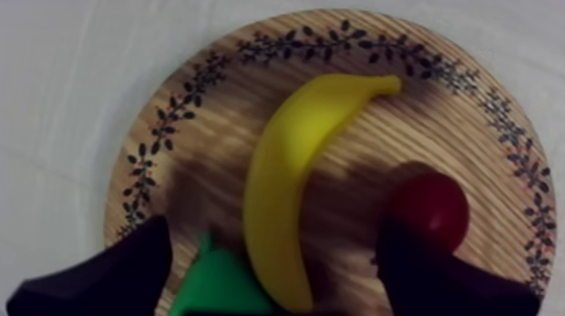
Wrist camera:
depth from camera for the spot at (80,17)
Answer in centimeters. Digits only.
Answer:
24.0
Find the real distance, not the image one, between the pear @ (218,285) and the banana @ (286,198). Answer in centimeters. Digits only.
Answer:
6.2
What is the distance between the camera and the banana @ (286,198)? Answer in centimeters. Digits only.
Answer:
18.0
What's farther from the viewpoint: the red fruit @ (430,208) or the spot at (228,138)?
Answer:
spot at (228,138)
What depth would a depth sensor at the camera report for the pear @ (218,285)? Answer in centimeters. Digits only.
Answer:
18.4
Depth to the spot at (536,180), please. Answer in centimeters. Digits only.
Answer:
18.1
